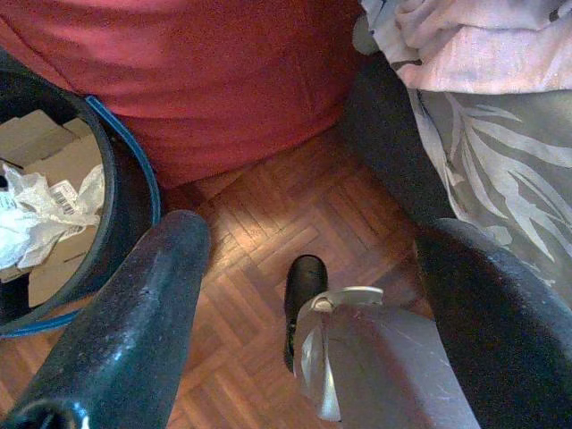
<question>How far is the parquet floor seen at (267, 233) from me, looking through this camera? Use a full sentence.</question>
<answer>The distance from the camera to the parquet floor seen at (267, 233) is 25.2 inches.</answer>
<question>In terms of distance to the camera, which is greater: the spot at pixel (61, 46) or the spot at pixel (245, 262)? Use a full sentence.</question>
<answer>Of the spot at pixel (61, 46) and the spot at pixel (245, 262), the one with the larger depth is the spot at pixel (245, 262).</answer>
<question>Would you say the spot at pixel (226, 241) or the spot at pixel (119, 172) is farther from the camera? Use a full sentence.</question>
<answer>Checking the spot at pixel (226, 241) against the spot at pixel (119, 172), the farther from the camera turns out to be the spot at pixel (226, 241).</answer>
